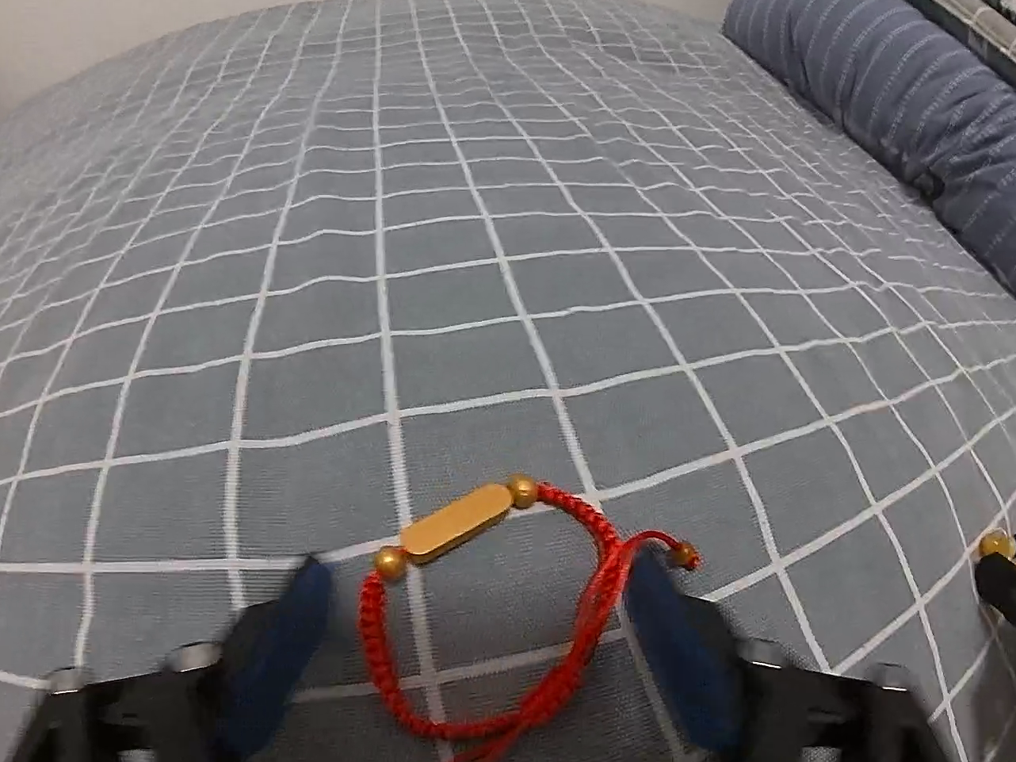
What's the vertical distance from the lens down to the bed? 10.9cm
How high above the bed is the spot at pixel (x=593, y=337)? 0.0cm
